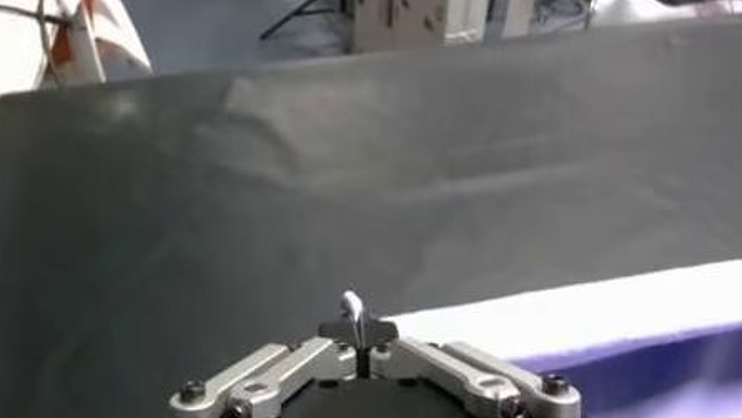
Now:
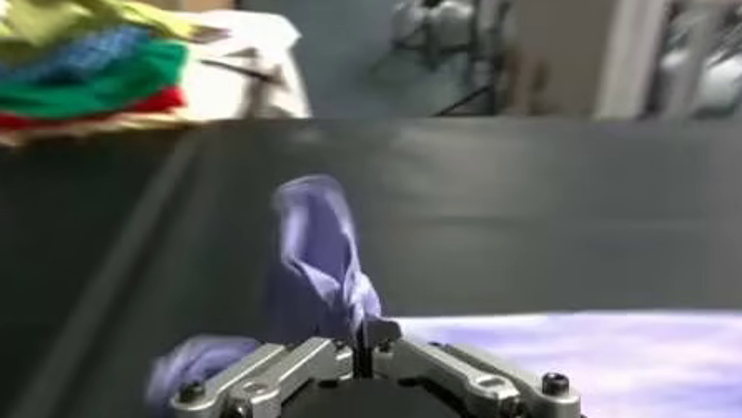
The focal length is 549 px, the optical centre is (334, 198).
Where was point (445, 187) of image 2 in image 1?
[290, 158]
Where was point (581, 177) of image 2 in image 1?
[437, 122]
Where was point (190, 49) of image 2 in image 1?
out of view
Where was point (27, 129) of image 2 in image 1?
out of view
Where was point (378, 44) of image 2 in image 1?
out of view
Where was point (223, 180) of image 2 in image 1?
[16, 187]
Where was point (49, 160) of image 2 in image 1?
out of view
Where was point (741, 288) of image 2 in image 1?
[600, 244]
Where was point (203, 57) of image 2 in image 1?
out of view
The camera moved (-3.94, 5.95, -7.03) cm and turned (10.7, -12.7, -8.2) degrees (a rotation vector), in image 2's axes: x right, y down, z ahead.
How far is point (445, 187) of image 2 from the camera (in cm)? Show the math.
In image 1: (290, 158)
Lens distortion: small
With the camera's turn undone = (290, 158) rotated by (-10.7, 12.7, 8.2) degrees = (411, 264)
Shift in y = 264 − 187 = 77 px
Pixels from centre = 264 − 198 = 66 px
Depth = (focal length × move down − pixels from centre × move ahead) ÷ shift = (549 × 5.95 − 66 × (-7.03)) ÷ 77 = (3266.55 − (-463.98)) ÷ 77 = 3730.53 ÷ 77 = 48.4 cm
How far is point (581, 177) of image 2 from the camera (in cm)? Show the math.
In image 1: (437, 122)
Lens distortion: small
With the camera's turn undone = (437, 122) rotated by (-10.7, 12.7, 8.2) degrees = (573, 249)
Shift in y = 249 − 177 = 72 px
Pixels from centre = 249 − 198 = 51 px
Depth = (focal length × move down − pixels from centre × move ahead) ÷ shift = (549 × 5.95 − 51 × (-7.03)) ÷ 72 = (3266.55 − (-358.53)) ÷ 72 = 3625.08 ÷ 72 = 50.3 cm
